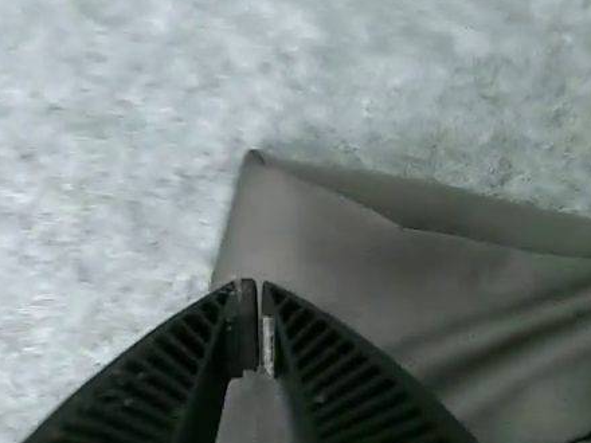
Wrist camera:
How far away from the viewer does the spot at pixel x=249, y=109 sit? I need it in m. Round it. Tell me briefly.
Somewhere near 0.16 m.
Depth to the spot at pixel x=464, y=53, please. I need it in m. Round it. Tell me briefly.
0.16 m from the camera.
Compute the norm of the vector from the spot at pixel x=339, y=407 to the spot at pixel x=464, y=53. I need it in m. Round it. Tell me briefly.
Roughly 0.10 m.
Can you estimate how far the spot at pixel x=184, y=332 is from the spot at pixel x=105, y=140? I need it in m. Round it. Tell me briefly.
~0.07 m
Estimate how far the spot at pixel x=442, y=367 lies from the spot at pixel x=309, y=140 in the physical scene. I need it in m. Round it. Tell me briefly.
I'd say 0.07 m.
